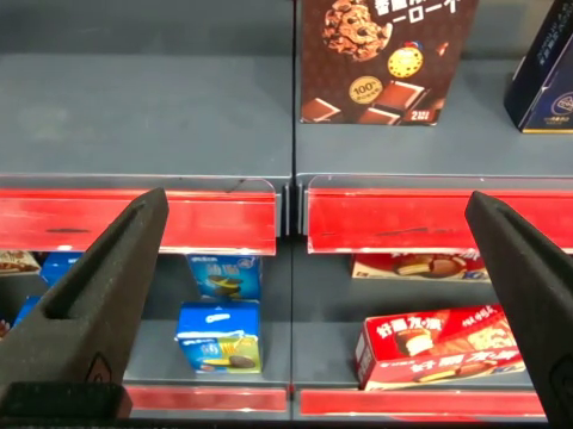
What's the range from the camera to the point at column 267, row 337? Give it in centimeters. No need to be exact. 61 cm
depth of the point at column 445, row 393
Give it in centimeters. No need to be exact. 56 cm
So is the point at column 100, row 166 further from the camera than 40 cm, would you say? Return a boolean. false
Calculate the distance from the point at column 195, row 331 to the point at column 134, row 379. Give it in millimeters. 155 mm
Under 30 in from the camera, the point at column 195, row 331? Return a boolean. true
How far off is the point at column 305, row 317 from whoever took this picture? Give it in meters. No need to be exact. 0.63 m
